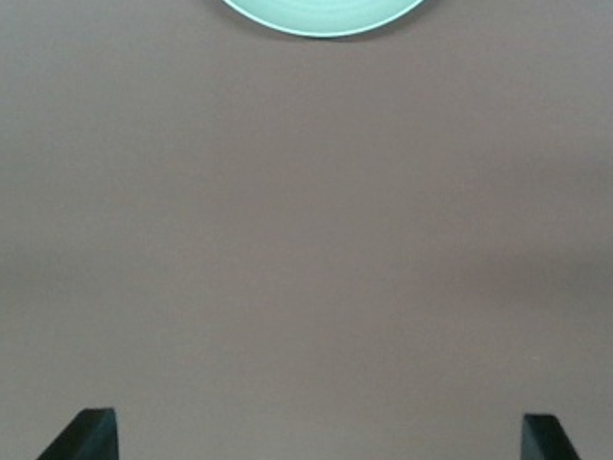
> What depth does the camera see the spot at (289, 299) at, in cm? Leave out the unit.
58.7
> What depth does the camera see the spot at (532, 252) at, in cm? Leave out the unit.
55.8
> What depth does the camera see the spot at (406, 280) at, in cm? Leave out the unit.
57.4
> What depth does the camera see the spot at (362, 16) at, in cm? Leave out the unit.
50.3
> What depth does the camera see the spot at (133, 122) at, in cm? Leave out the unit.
55.0
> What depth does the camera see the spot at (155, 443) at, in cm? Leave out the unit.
63.8
